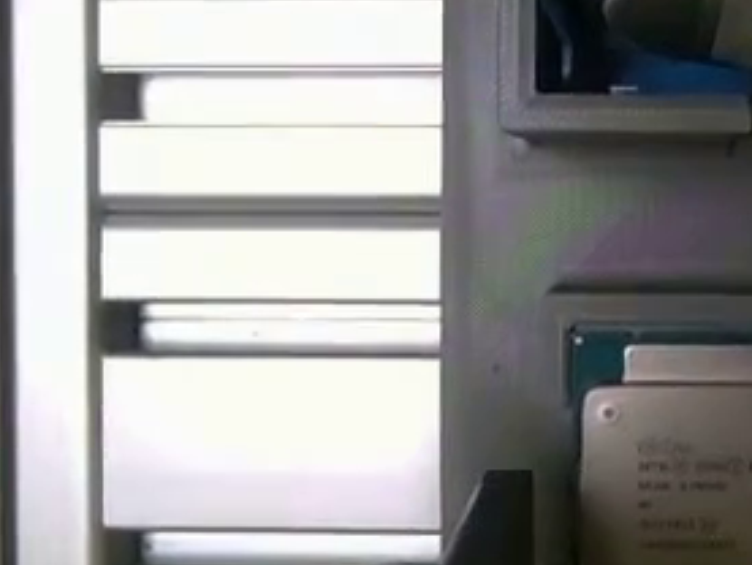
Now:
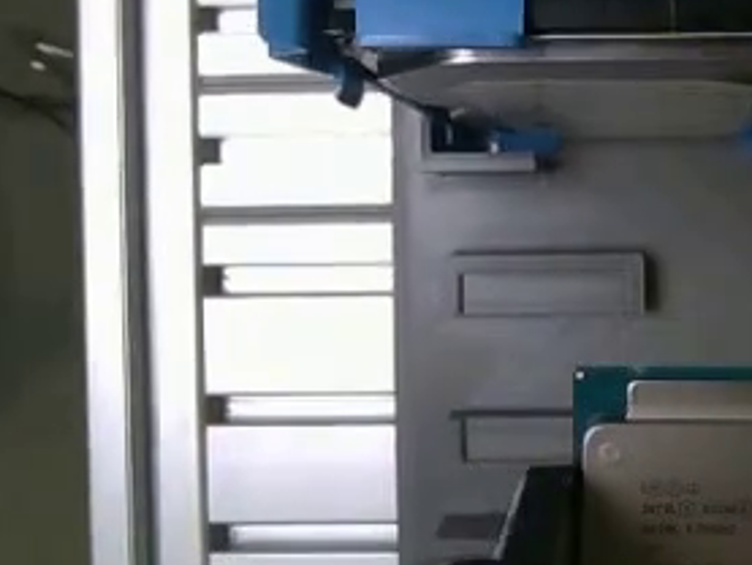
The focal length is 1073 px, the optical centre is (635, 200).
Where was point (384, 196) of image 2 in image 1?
[423, 188]
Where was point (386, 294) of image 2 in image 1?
[424, 352]
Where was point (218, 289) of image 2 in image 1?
[128, 336]
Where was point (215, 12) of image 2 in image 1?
out of view
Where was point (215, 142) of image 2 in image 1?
[127, 79]
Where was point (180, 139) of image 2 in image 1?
[64, 73]
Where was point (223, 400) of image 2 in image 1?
[135, 531]
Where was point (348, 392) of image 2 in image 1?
[353, 523]
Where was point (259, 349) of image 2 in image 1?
[197, 443]
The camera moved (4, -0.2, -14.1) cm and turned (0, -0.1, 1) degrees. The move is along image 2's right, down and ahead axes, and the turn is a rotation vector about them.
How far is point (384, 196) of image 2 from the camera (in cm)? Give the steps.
Same point in image 1: (423, 188)
Lens distortion: small
With the camera's turn undone = (423, 188) rotated by (0, 0.1, -1) degrees = (425, 192)
Shift in x = 425 − 384 = 41 px
Pixels from centre = 425 − 635 = -210 px
Depth = (focal length × move right − pixels from centre × move ahead) / shift = (1073 × 4 − (-210) × (-14.1)) / 41 = (4292 − 2961) / 41 = 1331 / 41 = 32.5 cm
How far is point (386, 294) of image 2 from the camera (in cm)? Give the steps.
Same point in image 1: (424, 352)
Lens distortion: small
With the camera's turn undone = (424, 352) rotated by (0, 0.1, -1) degrees = (429, 356)
Shift in y = 356 − 294 = 62 px
Pixels from centre = 356 − 200 = 156 px
Depth = (focal length × move down − pixels from centre × move ahead) / shift = (1073 × (-0.2) − 156 × (-14.1)) / 62 = (-214.6 − (-2199.6)) / 62 = 1985 / 62 = 32.0 cm
